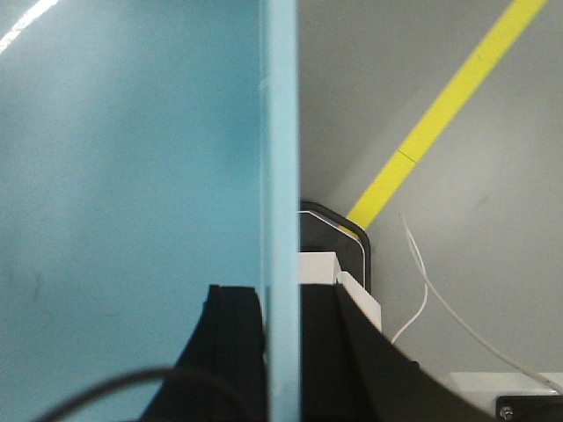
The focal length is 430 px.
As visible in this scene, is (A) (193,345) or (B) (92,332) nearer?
(A) (193,345)

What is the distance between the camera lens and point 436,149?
1.00m

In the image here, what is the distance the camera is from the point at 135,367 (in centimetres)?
20.4

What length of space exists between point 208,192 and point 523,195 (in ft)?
3.43

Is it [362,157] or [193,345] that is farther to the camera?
[362,157]

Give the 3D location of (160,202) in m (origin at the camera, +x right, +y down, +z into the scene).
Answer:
(-0.056, 0.003, 0.203)

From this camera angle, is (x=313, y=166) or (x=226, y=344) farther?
(x=313, y=166)

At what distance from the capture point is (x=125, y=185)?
20.6 centimetres

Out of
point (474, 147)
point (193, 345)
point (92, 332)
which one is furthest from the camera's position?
point (474, 147)

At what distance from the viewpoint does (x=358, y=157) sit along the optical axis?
102.2 centimetres

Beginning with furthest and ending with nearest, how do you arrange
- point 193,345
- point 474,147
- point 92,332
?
point 474,147 > point 92,332 > point 193,345

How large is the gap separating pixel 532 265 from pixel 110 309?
3.711 feet

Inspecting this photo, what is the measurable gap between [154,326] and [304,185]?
1124 millimetres

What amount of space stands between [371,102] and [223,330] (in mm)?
960

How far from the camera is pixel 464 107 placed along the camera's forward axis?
3.262 ft

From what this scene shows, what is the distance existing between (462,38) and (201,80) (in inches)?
38.08

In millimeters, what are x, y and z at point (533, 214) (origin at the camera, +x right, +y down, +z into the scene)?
(620, 43, 1077)

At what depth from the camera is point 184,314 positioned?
0.658ft

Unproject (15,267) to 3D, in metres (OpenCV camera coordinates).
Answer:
(-0.123, 0.033, 0.204)

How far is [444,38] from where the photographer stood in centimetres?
101.2

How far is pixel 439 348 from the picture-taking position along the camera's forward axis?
39.81 inches

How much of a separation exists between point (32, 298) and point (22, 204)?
44 mm

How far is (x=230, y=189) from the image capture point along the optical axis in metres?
0.21
